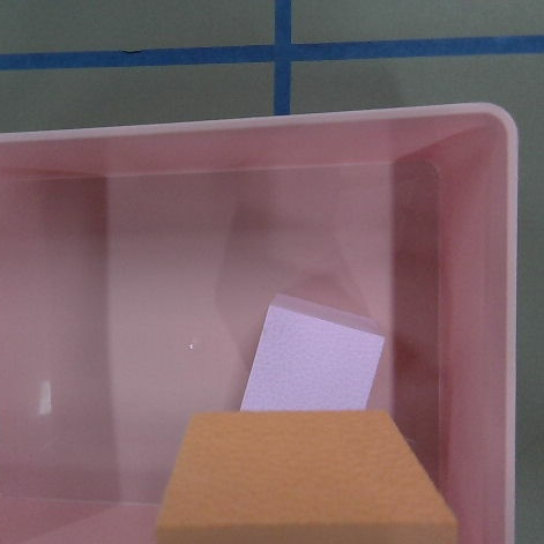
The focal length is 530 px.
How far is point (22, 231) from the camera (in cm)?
35.6
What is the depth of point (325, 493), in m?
0.094
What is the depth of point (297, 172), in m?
0.326
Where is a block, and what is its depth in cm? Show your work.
Pixel: (330, 482)
Edge pixels: (169, 482), (431, 482)
Size in the image = 431 - 169 = 262 px
Actual size ≈ 4.7 cm
Depth = focal length × actual size / size in the image = 530 × 4.7 / 262 = 9.5 cm
